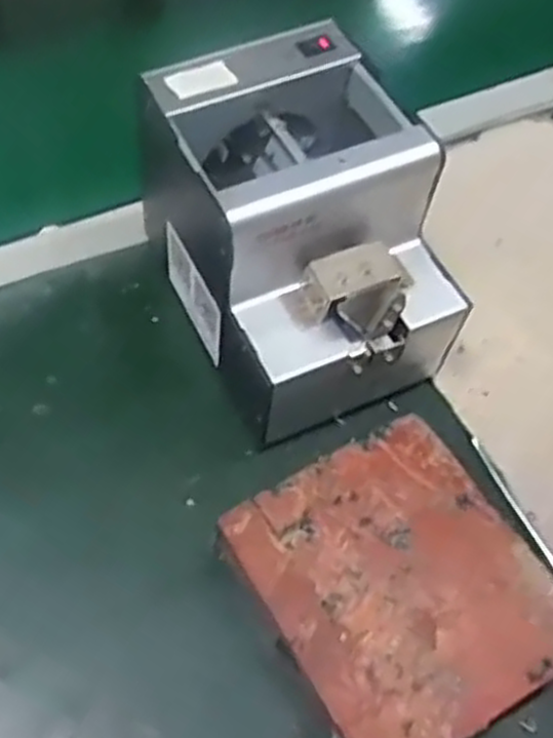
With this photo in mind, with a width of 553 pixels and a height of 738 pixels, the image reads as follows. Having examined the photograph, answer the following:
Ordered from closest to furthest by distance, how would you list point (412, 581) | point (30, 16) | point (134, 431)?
point (412, 581) → point (134, 431) → point (30, 16)

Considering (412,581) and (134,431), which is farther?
(134,431)

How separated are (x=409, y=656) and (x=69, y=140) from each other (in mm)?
822

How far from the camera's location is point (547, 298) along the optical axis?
1.856 ft

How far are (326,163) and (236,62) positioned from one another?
8.7 cm

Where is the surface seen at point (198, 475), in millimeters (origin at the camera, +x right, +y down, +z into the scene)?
(-48, 63, 469)

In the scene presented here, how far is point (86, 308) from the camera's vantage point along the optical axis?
512 mm

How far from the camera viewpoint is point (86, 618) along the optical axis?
0.419 metres

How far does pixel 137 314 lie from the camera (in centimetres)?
52.2

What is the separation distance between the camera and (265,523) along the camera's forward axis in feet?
1.360

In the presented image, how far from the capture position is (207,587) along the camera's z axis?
1.418 ft

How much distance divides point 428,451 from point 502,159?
28.4cm

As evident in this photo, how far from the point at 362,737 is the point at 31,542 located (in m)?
0.200

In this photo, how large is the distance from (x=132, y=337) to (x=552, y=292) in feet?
0.944

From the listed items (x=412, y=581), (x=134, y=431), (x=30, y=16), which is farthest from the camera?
(x=30, y=16)

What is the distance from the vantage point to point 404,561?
40.9cm

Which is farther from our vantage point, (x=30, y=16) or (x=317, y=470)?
(x=30, y=16)

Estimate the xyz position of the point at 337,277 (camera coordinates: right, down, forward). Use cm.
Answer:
(3.0, -4.8, 42.1)

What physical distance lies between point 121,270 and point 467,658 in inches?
12.36

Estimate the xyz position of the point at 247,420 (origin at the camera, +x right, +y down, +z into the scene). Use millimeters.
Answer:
(-19, 30, 481)

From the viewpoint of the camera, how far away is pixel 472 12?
4.769 feet

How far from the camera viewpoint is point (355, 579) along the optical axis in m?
0.404
